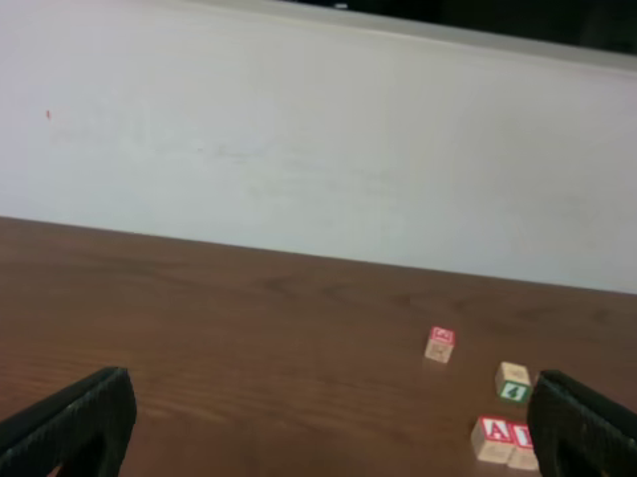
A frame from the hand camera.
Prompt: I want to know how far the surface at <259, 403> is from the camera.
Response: 454 mm

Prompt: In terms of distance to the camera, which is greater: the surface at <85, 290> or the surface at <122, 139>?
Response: The surface at <122, 139>

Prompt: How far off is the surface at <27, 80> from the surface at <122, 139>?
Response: 161 mm

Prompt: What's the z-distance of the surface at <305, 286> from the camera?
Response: 653 mm

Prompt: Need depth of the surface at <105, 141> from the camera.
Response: 704 mm

